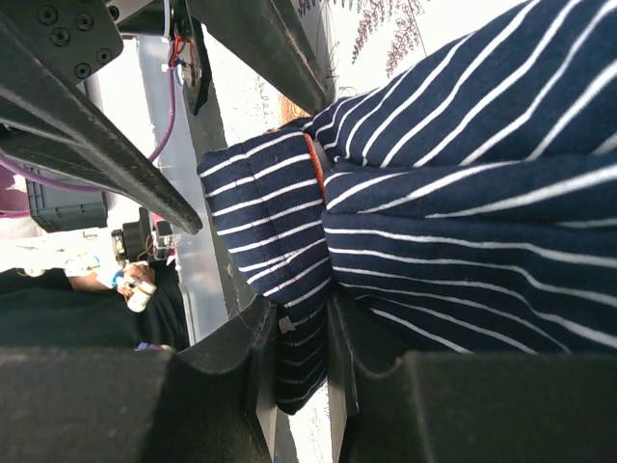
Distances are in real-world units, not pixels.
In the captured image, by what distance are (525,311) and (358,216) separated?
0.044m

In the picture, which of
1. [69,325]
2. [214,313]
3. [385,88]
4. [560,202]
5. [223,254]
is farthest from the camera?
[69,325]

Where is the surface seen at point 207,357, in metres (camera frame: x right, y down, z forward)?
(-0.019, 0.023, 0.072)

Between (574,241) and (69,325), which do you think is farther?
(69,325)

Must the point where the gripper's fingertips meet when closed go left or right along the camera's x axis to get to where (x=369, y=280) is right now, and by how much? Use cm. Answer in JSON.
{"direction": "right", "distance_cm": 1.8}

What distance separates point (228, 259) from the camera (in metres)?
0.326

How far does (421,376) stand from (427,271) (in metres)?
0.059

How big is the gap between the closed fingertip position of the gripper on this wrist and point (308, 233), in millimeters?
42

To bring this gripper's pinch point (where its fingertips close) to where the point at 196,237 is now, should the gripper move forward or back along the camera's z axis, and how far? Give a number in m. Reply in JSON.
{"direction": "forward", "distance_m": 0.326}

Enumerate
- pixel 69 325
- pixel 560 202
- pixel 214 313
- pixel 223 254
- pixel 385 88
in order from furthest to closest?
pixel 69 325, pixel 214 313, pixel 223 254, pixel 385 88, pixel 560 202

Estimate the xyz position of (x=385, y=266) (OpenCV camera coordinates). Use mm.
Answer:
(20, 8, 97)

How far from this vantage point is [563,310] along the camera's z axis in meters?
0.067

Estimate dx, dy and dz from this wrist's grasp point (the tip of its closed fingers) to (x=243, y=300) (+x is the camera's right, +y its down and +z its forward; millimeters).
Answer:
(-50, 32, 150)

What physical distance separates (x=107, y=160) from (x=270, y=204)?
0.046m

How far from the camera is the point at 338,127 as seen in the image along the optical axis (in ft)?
0.364

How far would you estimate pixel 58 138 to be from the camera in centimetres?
10.8

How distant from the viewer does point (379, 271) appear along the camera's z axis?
0.328 ft

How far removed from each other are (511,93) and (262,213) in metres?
0.068

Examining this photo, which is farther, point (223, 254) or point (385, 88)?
point (223, 254)

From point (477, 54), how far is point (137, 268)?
1062 millimetres

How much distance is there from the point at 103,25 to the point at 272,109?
0.077 meters

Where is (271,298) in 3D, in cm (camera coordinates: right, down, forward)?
(-1.1, 1.9, 11.3)

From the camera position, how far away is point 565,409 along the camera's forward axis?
1.22 inches

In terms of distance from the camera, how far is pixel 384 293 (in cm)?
10.7

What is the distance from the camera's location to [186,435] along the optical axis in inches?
1.48

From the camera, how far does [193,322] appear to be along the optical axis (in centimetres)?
64.5

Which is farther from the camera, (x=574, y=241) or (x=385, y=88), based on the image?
(x=385, y=88)
